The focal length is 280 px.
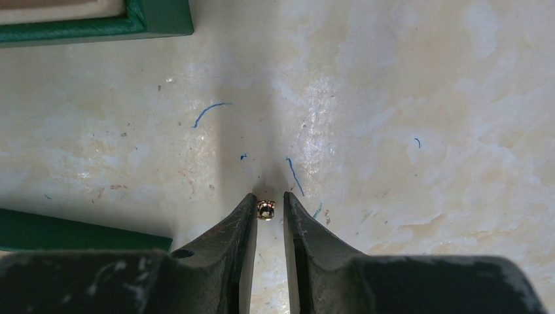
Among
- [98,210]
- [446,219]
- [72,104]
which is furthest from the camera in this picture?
[446,219]

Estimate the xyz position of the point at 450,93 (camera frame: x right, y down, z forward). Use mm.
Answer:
(85, -32, 138)

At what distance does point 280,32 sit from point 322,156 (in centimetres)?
6.2

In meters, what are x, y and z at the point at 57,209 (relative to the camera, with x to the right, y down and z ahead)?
(-0.113, 0.026, 0.144)

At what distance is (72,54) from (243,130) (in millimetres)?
78

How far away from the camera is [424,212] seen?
165 mm

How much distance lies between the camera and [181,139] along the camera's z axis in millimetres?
135

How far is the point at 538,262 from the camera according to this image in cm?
19.0

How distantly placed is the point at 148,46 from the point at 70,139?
58mm

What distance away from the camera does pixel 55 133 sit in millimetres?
129

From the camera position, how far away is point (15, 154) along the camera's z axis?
0.13 metres

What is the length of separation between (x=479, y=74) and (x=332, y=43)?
75 mm

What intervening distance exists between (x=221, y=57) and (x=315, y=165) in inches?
2.72

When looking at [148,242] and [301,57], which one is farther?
[148,242]

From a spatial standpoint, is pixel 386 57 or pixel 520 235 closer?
pixel 386 57

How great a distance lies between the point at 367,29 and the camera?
0.405 ft

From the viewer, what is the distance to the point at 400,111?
0.458 ft

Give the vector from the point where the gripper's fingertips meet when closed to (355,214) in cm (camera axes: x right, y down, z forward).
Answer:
(4.8, 1.1, 1.2)

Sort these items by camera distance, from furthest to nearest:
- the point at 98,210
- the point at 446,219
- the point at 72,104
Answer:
the point at 446,219
the point at 98,210
the point at 72,104

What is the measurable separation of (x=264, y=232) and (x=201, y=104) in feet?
0.26

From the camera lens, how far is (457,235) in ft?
0.57

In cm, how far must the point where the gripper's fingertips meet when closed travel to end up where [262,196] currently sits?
0.5

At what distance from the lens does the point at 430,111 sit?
5.55 inches

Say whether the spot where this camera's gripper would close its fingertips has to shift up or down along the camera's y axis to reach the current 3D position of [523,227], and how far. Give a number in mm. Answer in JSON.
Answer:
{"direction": "down", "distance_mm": 23}

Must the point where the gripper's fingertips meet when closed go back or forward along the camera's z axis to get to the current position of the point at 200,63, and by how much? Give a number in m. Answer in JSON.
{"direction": "back", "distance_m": 0.026}

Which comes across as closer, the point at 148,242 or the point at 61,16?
the point at 61,16

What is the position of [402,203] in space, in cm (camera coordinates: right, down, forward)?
(7.1, 2.5, 16.1)
